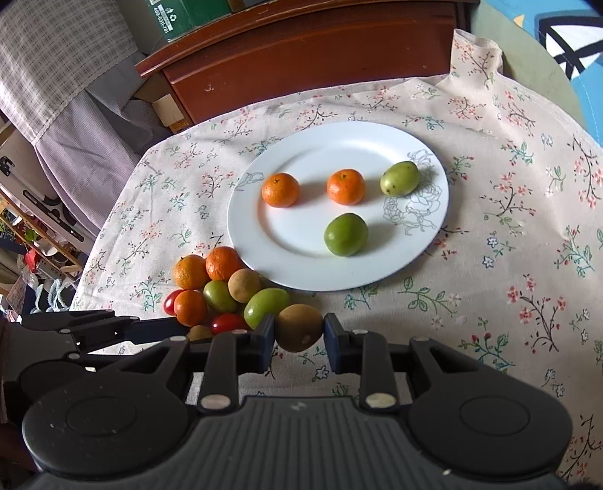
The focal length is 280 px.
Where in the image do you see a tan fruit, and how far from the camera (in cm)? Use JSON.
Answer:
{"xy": [244, 286], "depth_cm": 20.4}

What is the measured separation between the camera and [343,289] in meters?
0.19

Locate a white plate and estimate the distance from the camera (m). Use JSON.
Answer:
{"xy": [301, 264], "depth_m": 0.214}

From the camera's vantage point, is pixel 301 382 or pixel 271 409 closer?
pixel 271 409

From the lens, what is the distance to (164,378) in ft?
0.20

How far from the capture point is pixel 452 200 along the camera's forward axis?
0.21 metres

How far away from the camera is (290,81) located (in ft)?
1.14

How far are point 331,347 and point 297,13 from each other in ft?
1.16

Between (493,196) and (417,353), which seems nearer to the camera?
(417,353)

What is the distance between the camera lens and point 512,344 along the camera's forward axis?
136 mm

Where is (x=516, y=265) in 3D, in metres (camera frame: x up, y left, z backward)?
(-0.009, -0.163, -0.160)

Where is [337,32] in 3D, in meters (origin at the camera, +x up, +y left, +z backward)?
(0.282, -0.052, -0.274)

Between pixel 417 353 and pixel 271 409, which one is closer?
pixel 271 409

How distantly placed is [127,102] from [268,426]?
26.73 inches

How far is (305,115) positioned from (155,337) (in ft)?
1.00

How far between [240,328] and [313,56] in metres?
0.34

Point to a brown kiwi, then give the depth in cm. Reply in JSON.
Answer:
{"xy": [300, 325], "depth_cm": 13.0}

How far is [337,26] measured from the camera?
26.6 centimetres

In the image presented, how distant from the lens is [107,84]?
1.403ft

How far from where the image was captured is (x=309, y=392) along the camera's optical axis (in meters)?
0.17
